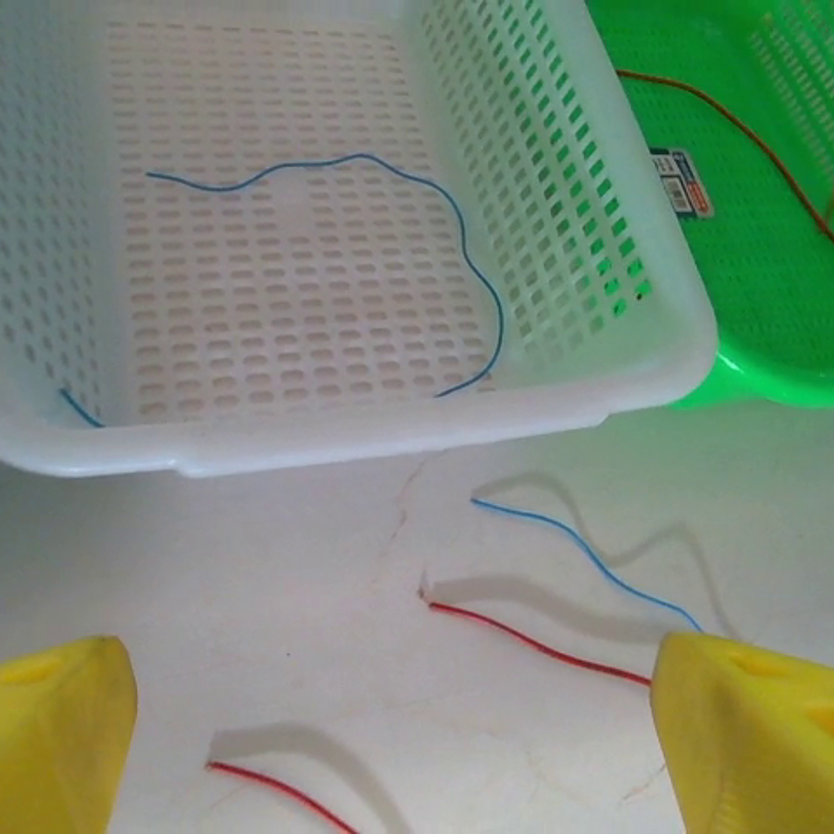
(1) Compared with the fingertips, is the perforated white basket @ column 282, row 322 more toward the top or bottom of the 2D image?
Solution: Top
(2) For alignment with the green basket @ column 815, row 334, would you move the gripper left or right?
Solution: Right
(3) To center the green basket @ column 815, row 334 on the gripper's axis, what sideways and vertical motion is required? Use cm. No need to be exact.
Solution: Right by 26 centimeters / down by 6 centimeters
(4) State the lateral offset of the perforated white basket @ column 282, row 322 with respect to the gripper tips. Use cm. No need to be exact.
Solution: Left by 5 centimeters
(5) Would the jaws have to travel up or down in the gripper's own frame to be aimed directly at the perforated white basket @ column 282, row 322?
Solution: Down
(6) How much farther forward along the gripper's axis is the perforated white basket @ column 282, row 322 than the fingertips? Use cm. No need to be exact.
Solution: 25 centimeters
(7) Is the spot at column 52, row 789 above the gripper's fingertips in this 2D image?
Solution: No
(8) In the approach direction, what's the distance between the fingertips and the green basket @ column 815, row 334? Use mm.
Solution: 324 millimeters
